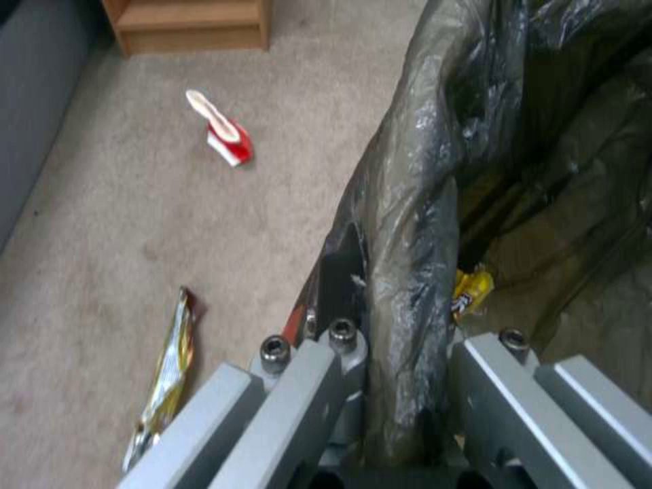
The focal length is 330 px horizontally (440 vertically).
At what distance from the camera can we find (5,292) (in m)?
0.572

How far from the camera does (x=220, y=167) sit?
70.6 cm

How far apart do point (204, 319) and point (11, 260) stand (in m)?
0.389

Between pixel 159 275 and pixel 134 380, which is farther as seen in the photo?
pixel 159 275

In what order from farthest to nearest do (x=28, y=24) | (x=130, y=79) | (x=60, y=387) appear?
1. (x=130, y=79)
2. (x=28, y=24)
3. (x=60, y=387)

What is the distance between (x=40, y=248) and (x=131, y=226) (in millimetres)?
164

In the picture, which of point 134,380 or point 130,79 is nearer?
point 134,380

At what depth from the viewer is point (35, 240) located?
62.3 cm

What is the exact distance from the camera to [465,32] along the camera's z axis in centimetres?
12.9

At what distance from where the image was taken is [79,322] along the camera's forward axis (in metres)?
0.547

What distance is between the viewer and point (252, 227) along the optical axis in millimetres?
631

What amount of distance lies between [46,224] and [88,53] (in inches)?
17.55

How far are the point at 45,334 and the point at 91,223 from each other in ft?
0.581

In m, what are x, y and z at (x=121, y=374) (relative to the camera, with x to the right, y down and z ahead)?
(-0.316, 0.143, 0.506)

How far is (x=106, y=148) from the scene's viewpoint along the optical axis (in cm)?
74.0

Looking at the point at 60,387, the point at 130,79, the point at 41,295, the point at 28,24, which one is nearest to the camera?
the point at 60,387

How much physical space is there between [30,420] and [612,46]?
0.699 metres

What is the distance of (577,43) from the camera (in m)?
0.151

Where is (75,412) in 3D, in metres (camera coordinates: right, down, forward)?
(-0.368, 0.178, 0.480)

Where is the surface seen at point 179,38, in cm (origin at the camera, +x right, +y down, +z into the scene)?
(-39.9, -43.2, 89.0)

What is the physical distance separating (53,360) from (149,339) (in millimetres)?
147

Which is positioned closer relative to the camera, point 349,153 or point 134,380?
point 134,380

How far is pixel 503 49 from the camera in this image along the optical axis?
142 mm
